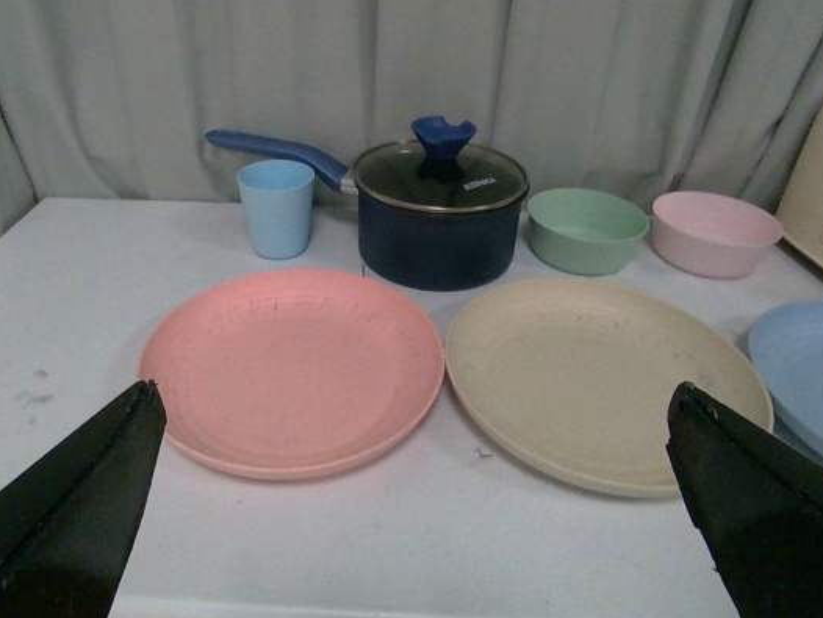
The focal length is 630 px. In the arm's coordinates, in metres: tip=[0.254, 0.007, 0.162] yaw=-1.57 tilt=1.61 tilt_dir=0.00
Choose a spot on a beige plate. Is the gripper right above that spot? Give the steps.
Beige plate: at (604, 377)
Where the gripper would land: below the image
Gap right in the image ≈ 0.197 m
Gap up in the image ≈ 0.297 m
Image right, in the arm's axes = (cos(yaw), sin(yaw)) = (cos(-1.57), sin(-1.57)) = (0.001, -1.000)
Image up, in the arm's axes = (-sin(yaw), cos(yaw)) = (1.000, 0.001)
Move = gap right × image right + gap up × image up = 0.197 × (0.001, -1.000) + 0.297 × (1.000, 0.001) = (0.297, -0.197) m
New position = tip + move = (0.254, 0.007) + (0.297, -0.197) = (0.551, -0.190) m
Distance to move = √(0.297² + (-0.197)²) = 0.356 m
Lined up (within 0.02 m)? 0.356 ≥ 0.02, so no
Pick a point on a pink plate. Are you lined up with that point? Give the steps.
Pink plate: at (293, 365)
Where the gripper would land: below the image
Gap right in the image ≈ -0.042 m
Gap up in the image ≈ 0.315 m
Image right, in the arm's axes = (cos(yaw), sin(yaw)) = (cos(-1.57), sin(-1.57)) = (0.001, -1.000)
Image up, in the arm's axes = (-sin(yaw), cos(yaw)) = (1.000, 0.001)
Move = gap right × image right + gap up × image up = -0.042 × (0.001, -1.000) + 0.315 × (1.000, 0.001) = (0.315, 0.042) m
New position = tip + move = (0.254, 0.007) + (0.315, 0.042) = (0.569, 0.049) m
Distance to move = √(0.315² + 0.042²) = 0.318 m
Lined up (within 0.02 m)? 0.318 ≥ 0.02, so no
